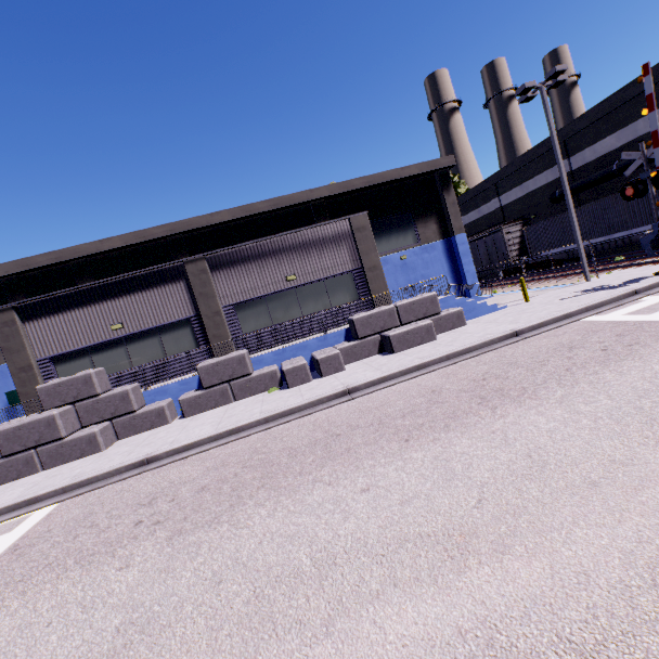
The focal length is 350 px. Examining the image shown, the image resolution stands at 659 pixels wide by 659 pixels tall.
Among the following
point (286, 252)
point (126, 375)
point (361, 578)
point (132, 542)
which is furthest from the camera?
point (286, 252)

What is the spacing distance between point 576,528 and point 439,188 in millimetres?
26893

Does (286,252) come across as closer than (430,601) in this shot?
No

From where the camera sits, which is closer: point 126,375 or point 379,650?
point 379,650

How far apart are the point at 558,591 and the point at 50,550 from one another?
27.1 feet

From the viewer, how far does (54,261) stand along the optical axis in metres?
21.7

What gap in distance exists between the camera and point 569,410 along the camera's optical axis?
5.83 m

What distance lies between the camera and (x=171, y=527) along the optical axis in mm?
6033

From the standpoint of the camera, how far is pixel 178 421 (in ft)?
44.3

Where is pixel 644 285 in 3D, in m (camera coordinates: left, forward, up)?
(-11.36, 12.29, 1.58)

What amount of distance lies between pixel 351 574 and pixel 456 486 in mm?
1866

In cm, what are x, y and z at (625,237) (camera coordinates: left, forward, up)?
(-1838, 2115, 567)

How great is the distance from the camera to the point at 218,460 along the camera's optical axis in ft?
28.3

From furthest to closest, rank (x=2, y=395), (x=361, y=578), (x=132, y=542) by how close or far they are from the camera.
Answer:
(x=2, y=395) > (x=132, y=542) > (x=361, y=578)

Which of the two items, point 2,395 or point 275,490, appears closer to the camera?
point 275,490

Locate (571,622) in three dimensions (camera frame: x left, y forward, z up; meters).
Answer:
(-1.88, 2.65, -2.27)

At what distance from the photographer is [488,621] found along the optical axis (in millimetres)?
2853

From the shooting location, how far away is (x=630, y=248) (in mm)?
25726

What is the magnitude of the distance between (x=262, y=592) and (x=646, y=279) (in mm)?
17073

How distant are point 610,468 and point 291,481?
4.80 m

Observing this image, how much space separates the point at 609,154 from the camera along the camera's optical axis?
25.2 m

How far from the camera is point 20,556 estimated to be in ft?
22.0

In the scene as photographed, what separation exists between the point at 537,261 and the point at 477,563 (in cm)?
3080
